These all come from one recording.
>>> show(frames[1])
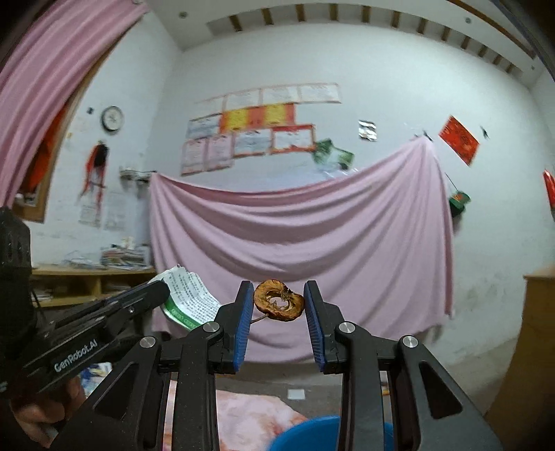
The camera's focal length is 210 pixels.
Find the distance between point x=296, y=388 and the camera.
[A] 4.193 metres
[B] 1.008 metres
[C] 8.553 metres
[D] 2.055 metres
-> [B]
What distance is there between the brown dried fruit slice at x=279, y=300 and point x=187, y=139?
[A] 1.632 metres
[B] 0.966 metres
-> [A]
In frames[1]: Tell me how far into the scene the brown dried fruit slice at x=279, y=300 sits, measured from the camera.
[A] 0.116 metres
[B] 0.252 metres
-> [A]
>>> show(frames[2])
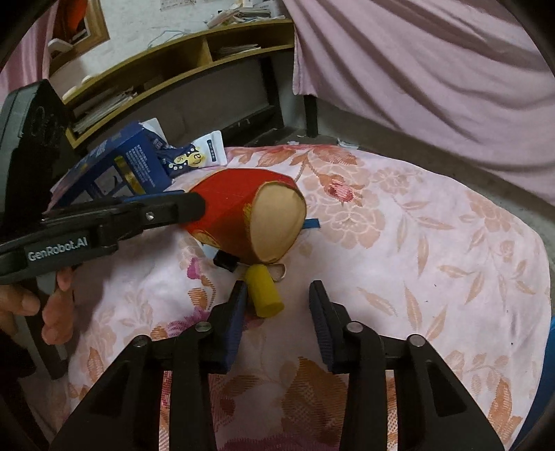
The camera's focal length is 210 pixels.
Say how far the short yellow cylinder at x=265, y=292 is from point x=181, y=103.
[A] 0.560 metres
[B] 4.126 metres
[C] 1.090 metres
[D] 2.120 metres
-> [C]
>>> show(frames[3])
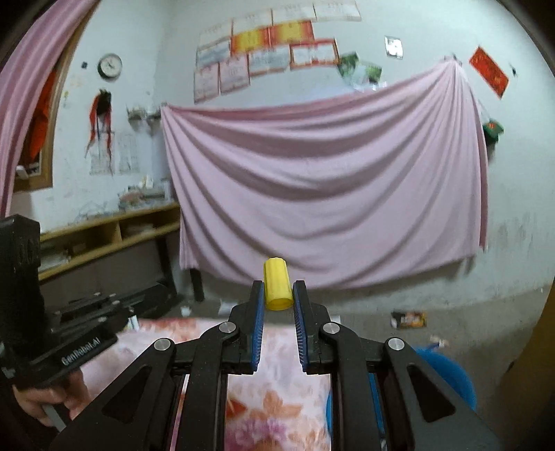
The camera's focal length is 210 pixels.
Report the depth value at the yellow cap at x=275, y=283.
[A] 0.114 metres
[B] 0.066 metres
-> [A]
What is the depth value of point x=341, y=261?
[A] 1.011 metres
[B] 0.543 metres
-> [A]
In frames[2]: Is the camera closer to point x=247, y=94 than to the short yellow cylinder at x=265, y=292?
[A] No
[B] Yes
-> [A]
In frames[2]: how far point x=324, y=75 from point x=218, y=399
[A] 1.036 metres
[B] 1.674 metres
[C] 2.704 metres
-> [A]
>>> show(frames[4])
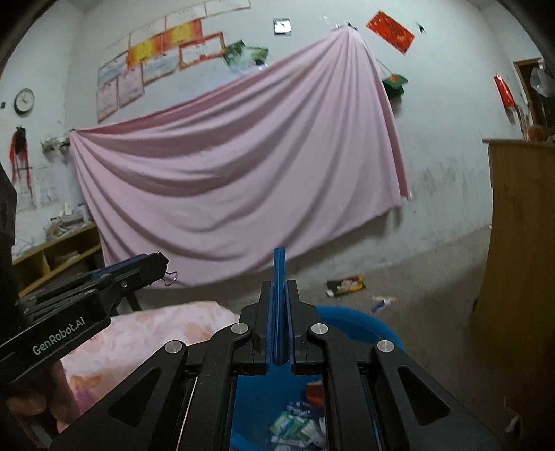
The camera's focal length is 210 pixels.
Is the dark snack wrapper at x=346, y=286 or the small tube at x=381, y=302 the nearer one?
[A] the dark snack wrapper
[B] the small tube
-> [B]
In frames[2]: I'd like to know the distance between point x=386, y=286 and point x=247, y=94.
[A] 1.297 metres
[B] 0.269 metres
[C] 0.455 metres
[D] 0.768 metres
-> [A]
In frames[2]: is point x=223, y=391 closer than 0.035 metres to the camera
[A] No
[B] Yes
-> [A]
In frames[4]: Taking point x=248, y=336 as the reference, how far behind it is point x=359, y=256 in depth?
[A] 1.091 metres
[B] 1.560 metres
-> [A]
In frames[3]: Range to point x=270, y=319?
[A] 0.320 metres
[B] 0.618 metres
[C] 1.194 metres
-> [C]
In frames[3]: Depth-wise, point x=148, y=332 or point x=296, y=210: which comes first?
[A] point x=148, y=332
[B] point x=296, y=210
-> [A]
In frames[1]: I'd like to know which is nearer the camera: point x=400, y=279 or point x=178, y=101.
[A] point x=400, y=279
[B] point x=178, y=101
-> [A]
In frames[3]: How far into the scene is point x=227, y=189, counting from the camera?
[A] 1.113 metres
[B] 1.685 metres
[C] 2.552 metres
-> [A]
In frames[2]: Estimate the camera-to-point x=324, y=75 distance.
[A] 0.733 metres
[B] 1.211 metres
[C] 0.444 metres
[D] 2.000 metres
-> [A]
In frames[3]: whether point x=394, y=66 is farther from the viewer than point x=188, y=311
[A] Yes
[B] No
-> [B]
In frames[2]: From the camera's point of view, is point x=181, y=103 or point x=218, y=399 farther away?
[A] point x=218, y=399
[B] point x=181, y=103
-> [B]
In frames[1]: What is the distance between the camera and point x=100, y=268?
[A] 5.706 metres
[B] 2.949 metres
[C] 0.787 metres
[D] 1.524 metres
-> [C]
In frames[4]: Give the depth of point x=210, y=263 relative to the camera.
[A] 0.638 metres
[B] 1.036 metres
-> [B]
